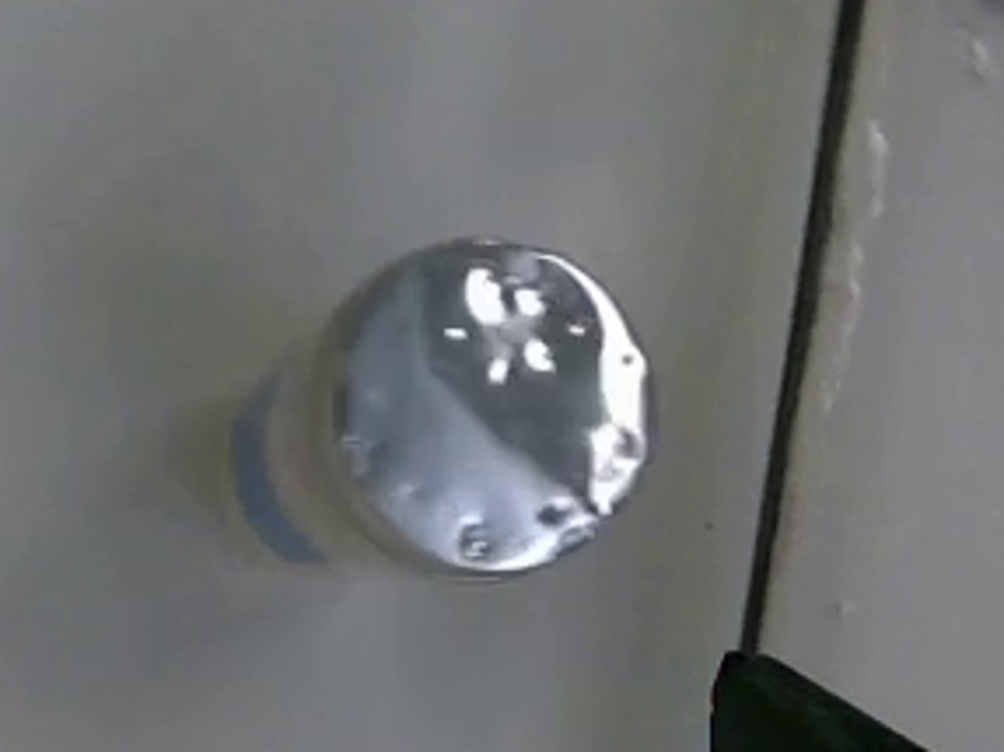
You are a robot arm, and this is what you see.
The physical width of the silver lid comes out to 55 millimetres.
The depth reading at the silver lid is 229 millimetres.
